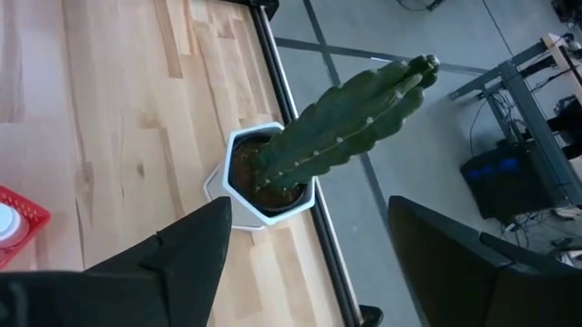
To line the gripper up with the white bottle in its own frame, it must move 0.118 meters down.
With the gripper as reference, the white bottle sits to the left.
